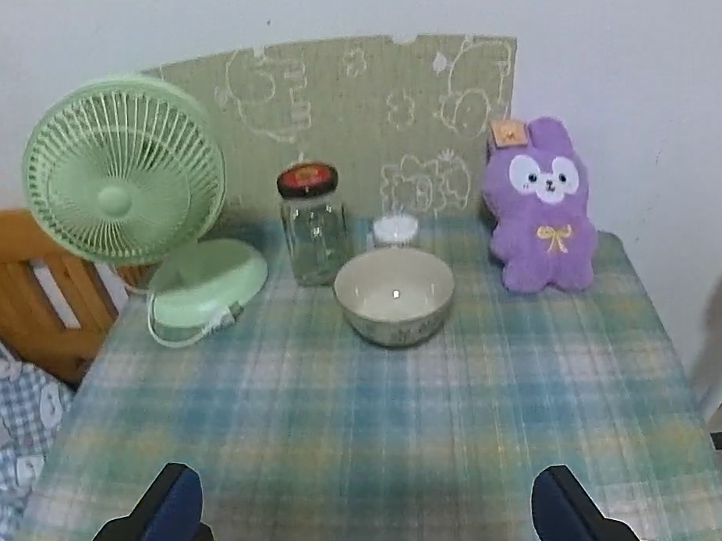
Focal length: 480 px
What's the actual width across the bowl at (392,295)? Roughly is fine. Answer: 12cm
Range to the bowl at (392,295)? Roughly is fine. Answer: 53cm
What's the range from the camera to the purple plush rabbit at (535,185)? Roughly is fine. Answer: 53cm
